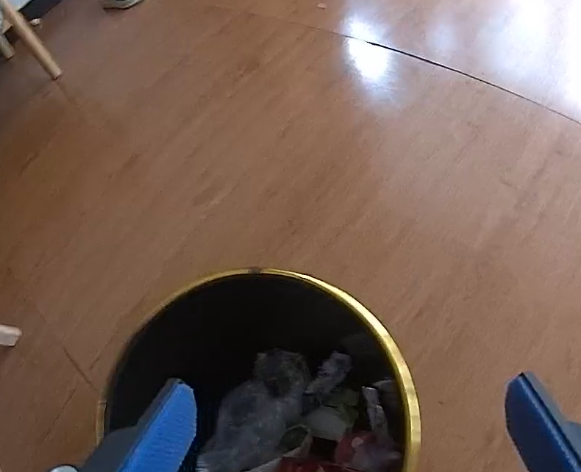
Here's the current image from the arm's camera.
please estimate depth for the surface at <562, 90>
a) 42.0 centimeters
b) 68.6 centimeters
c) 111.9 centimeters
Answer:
b
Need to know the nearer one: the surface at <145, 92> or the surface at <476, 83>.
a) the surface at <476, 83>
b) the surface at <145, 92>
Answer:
a
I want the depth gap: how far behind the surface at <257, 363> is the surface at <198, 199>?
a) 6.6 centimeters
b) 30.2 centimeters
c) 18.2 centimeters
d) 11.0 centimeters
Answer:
b
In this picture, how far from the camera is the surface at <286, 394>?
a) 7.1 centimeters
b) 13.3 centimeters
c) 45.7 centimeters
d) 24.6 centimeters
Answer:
c
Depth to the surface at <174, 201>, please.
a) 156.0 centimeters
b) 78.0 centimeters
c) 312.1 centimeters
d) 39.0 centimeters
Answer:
b
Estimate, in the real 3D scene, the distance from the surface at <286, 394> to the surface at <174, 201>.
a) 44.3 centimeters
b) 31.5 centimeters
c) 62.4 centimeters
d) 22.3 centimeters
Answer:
a
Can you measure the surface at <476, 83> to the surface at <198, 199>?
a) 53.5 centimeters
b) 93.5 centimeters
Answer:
a
